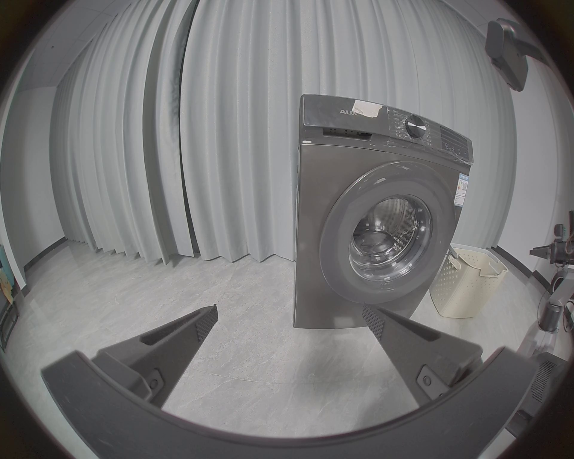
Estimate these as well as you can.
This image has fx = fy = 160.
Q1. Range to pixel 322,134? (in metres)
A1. ~0.316 m

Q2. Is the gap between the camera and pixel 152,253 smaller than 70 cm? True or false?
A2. false

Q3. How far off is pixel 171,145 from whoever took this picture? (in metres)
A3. ~0.741 m

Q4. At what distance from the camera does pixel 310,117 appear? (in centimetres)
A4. ~29.9 cm

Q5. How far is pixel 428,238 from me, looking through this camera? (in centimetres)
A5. ~40.9 cm

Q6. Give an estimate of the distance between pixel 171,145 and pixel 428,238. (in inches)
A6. ~52.5 in

